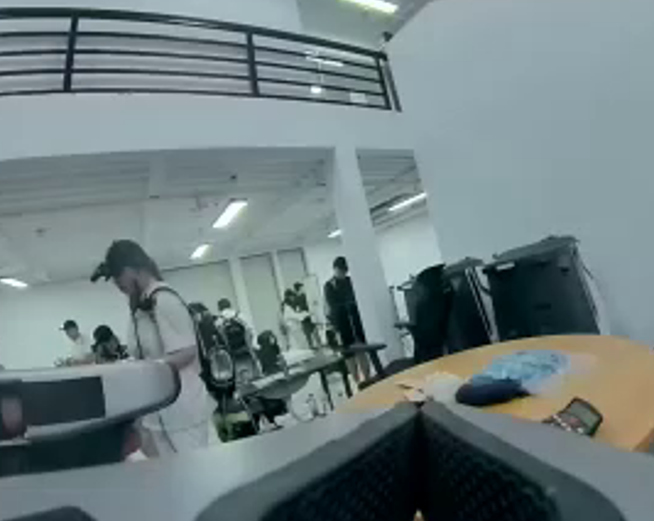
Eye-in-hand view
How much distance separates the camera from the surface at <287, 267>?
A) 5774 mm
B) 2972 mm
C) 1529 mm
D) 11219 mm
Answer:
A)
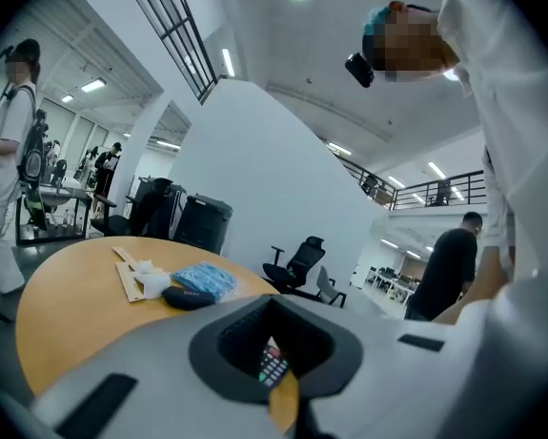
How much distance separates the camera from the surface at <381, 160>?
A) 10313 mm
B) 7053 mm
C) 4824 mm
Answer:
C)
